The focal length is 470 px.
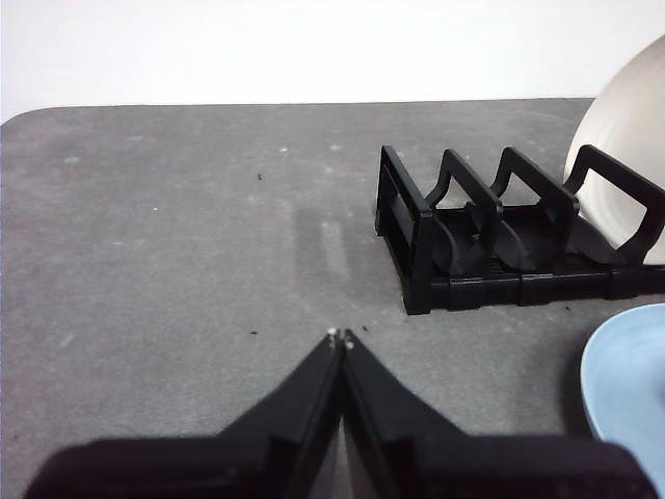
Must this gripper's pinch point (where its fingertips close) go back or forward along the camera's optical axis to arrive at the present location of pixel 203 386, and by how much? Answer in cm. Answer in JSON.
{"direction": "forward", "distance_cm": 13.2}

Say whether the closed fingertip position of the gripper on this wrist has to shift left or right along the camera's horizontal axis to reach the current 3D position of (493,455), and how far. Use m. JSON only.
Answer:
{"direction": "right", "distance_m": 0.018}

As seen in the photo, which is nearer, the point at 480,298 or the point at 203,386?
the point at 203,386

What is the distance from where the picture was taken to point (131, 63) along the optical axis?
68.1 centimetres

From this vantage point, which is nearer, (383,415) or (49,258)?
(383,415)

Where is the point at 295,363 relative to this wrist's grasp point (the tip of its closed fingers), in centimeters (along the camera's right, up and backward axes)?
(-2.7, -4.1, -14.8)

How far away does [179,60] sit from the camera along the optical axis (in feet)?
2.257

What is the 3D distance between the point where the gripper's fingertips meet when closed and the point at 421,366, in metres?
0.163

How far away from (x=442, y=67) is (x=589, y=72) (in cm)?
25.0

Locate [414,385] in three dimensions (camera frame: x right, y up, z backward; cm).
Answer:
(4.2, -7.7, -27.0)

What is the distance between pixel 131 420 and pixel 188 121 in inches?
19.51

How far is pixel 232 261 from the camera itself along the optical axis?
36.7 centimetres

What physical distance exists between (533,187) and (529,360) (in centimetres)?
13.1

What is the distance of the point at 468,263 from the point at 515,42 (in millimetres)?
561

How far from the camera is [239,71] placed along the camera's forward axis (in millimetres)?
707

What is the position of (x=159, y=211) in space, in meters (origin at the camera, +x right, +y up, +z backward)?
(-0.164, 0.035, -0.430)

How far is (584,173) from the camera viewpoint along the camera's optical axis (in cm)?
39.6

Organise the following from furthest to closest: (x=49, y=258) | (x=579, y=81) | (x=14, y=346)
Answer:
(x=579, y=81) > (x=49, y=258) > (x=14, y=346)

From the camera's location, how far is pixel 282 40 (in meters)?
0.690

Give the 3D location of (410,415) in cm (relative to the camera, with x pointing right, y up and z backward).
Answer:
(1.3, -3.0, -8.5)

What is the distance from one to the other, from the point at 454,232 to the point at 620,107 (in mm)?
184

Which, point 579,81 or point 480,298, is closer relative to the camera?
point 480,298

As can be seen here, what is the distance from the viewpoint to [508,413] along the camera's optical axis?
25.6 centimetres

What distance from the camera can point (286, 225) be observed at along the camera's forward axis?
0.417 m

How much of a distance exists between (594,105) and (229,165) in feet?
1.197

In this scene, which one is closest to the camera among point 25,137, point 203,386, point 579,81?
point 203,386

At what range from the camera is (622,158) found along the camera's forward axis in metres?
0.406
